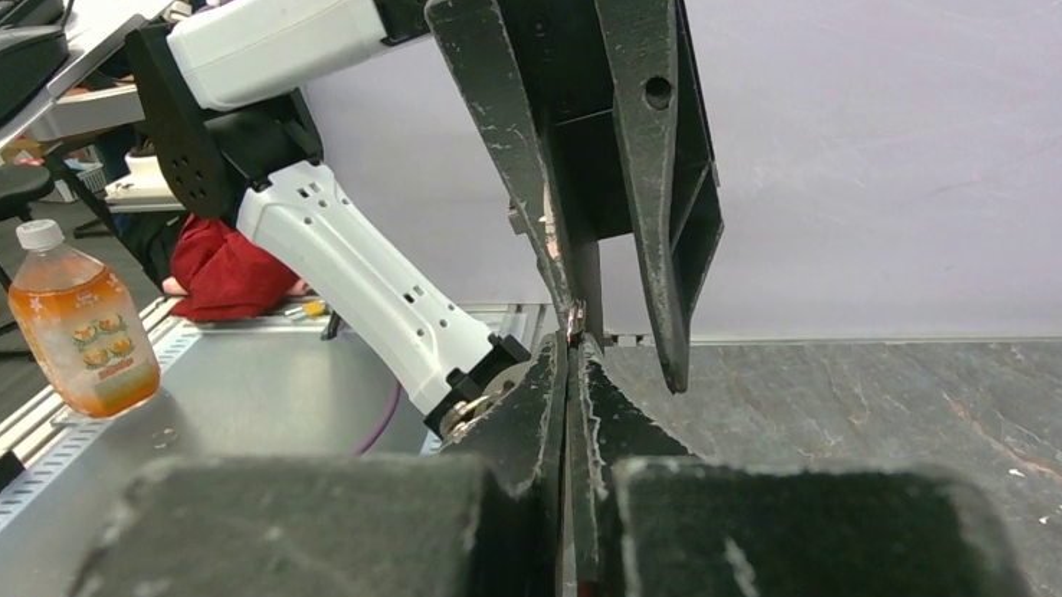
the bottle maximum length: 200 millimeters
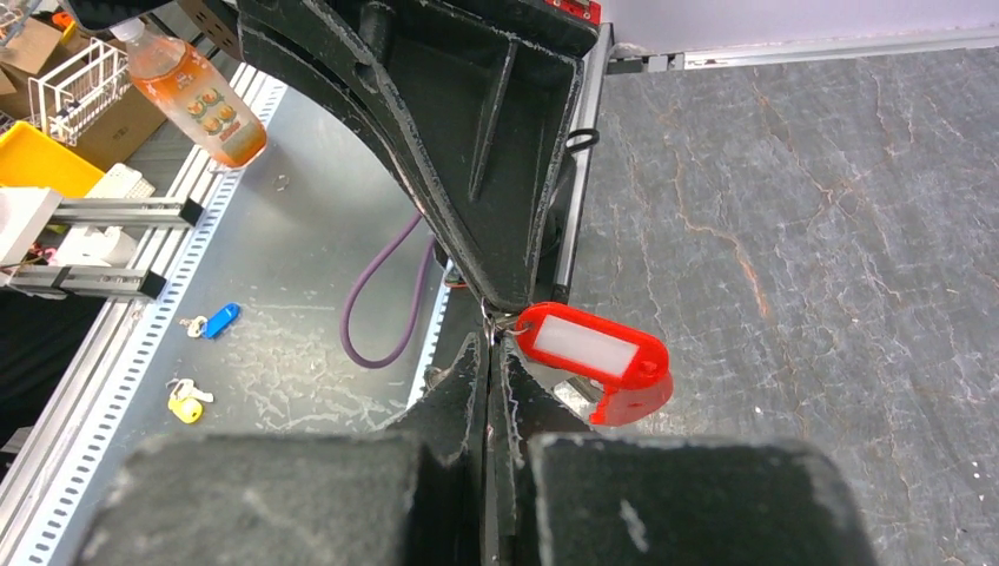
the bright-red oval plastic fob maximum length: 48 millimeters
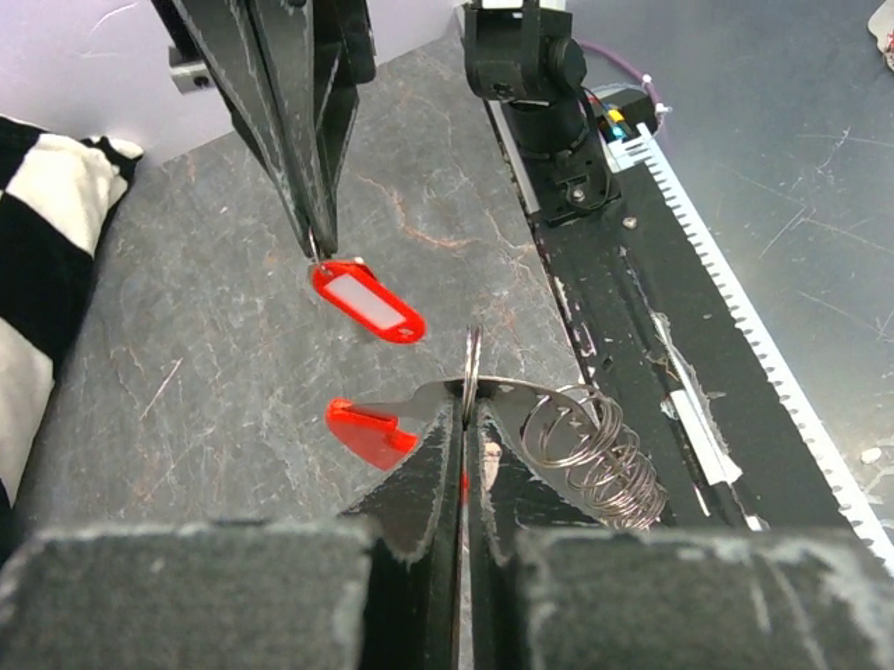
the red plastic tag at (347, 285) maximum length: 45 millimeters
